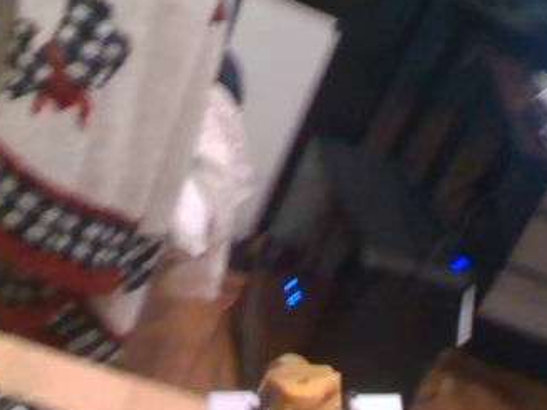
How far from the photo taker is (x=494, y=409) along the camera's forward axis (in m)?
2.348

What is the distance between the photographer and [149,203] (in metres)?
1.184

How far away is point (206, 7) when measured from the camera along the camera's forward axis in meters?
1.069

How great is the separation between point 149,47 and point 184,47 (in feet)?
0.126

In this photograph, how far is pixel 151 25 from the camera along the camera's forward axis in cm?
105.2

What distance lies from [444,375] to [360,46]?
81.7cm

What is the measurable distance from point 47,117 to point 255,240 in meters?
1.179

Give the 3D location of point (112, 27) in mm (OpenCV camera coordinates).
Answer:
(-161, -179, 1037)

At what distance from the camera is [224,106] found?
1588mm

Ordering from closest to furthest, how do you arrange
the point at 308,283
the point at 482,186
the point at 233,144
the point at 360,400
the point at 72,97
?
the point at 360,400 < the point at 72,97 < the point at 233,144 < the point at 308,283 < the point at 482,186

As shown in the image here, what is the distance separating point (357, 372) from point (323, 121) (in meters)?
0.877

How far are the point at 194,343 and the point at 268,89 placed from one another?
52.1 cm

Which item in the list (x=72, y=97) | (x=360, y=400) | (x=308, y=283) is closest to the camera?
(x=360, y=400)

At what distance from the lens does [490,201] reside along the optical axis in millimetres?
2142

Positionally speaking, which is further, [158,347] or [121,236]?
[158,347]

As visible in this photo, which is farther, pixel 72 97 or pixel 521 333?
pixel 521 333

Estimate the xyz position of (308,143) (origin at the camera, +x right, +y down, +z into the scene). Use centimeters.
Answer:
(7.2, -12.7, 209.3)

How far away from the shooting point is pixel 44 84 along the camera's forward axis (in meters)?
1.055

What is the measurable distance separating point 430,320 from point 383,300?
10.4 centimetres

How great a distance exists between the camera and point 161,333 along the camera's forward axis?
2.013 meters

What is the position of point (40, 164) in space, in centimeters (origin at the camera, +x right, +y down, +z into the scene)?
(-24.2, -4.2, 108.1)

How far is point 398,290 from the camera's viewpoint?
1689 millimetres
